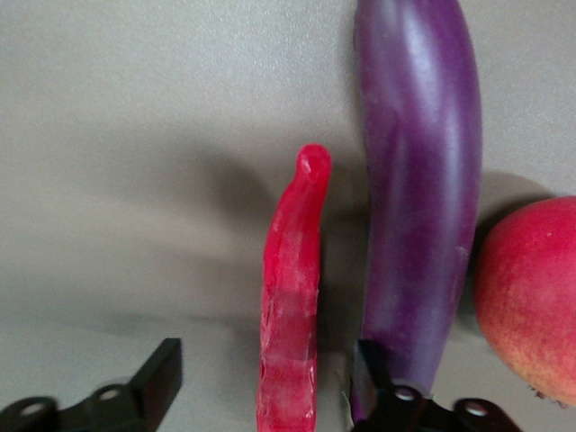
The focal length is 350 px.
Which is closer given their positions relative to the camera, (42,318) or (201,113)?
(201,113)

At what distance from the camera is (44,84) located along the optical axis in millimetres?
137

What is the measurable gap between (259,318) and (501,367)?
0.139m

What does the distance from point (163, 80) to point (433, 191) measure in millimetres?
112

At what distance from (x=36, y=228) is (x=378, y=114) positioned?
15.5cm

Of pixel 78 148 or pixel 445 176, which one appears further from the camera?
pixel 78 148

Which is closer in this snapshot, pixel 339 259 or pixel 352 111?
pixel 352 111

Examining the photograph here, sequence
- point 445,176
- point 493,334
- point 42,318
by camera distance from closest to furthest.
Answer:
point 445,176
point 493,334
point 42,318

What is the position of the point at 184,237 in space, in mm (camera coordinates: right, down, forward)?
(-49, 8, 161)

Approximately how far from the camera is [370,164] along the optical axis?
0.442ft

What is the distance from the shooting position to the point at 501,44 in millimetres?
140

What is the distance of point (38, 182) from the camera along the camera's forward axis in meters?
0.149

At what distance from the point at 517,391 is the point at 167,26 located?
0.257 meters

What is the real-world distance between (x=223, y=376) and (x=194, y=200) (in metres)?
0.099

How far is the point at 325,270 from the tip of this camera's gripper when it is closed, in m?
0.047

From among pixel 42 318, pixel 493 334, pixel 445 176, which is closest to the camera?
pixel 445 176

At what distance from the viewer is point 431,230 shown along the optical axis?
12.6cm

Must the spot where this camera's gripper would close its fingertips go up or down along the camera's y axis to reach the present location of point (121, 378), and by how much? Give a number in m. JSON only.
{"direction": "down", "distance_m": 0.022}

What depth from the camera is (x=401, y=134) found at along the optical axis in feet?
0.388

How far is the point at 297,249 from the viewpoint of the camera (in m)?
0.139

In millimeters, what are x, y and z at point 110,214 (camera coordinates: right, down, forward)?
(-81, -2, 155)

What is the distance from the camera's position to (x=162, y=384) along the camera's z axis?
131mm

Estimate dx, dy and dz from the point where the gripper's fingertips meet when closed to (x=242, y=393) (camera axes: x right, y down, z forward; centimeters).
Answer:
(-1.6, 3.4, 2.7)

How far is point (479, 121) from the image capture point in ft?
0.392

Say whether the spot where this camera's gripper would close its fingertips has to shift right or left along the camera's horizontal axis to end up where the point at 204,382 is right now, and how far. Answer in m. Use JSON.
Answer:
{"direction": "left", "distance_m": 0.036}

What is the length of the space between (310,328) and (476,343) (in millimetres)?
100

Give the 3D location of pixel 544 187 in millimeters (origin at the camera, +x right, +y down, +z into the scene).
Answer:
(118, -15, 161)
